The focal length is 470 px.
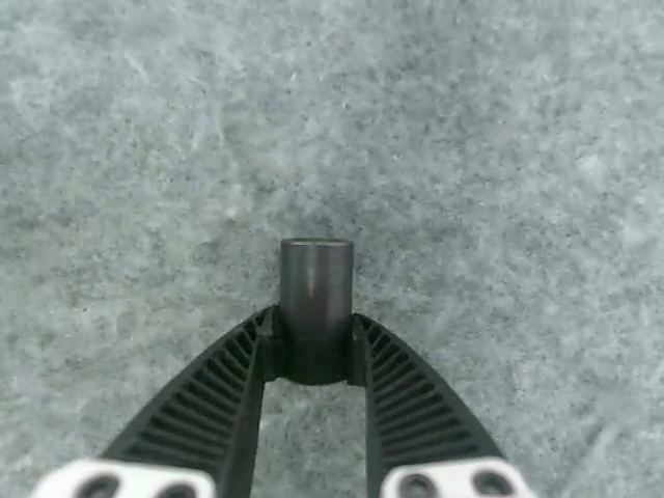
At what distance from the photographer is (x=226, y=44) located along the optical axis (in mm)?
150

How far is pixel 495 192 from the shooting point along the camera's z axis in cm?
14.8

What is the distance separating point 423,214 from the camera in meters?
0.146

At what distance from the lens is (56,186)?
0.144 meters

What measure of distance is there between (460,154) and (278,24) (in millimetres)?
72

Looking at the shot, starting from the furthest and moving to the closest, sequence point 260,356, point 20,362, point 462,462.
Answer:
1. point 20,362
2. point 260,356
3. point 462,462

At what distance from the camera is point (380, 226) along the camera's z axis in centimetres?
14.5

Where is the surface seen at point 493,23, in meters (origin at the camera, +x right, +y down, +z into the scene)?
(0.050, -0.074, 0.154)

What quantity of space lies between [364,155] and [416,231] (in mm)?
29

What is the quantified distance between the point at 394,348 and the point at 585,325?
0.227 feet

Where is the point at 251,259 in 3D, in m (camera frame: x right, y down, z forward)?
(-0.028, 0.003, 0.143)

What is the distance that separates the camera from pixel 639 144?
15.1cm

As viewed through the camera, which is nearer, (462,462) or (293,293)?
(462,462)

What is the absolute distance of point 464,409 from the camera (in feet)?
0.300

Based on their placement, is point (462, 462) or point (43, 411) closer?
point (462, 462)

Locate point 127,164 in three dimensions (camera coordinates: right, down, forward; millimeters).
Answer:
(-66, -26, 145)

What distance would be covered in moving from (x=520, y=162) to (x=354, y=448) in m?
0.102

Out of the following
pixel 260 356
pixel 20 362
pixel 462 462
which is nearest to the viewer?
pixel 462 462

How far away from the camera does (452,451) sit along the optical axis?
3.29 inches

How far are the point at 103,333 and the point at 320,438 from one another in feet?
0.233

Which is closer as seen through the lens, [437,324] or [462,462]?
[462,462]

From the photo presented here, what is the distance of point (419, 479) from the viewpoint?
7.4 cm

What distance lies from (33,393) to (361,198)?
0.112 meters
